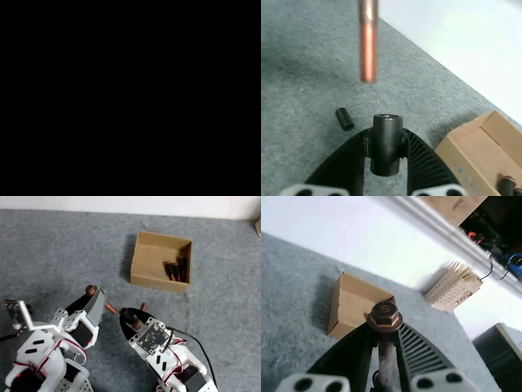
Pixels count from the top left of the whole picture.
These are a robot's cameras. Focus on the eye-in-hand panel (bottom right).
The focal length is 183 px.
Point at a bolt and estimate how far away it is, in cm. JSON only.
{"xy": [384, 316], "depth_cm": 10.7}
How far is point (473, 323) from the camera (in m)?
1.08
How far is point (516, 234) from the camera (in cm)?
107.4
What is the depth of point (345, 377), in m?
0.08
